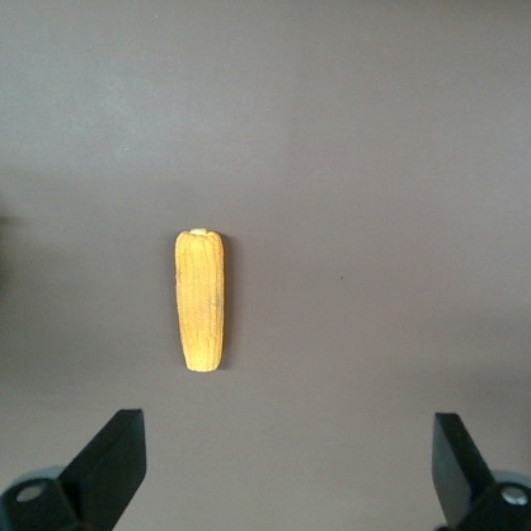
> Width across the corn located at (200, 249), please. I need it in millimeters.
approx. 49 mm
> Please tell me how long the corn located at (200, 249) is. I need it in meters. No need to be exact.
approx. 0.16 m
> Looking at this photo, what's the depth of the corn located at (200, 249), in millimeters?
approx. 513 mm
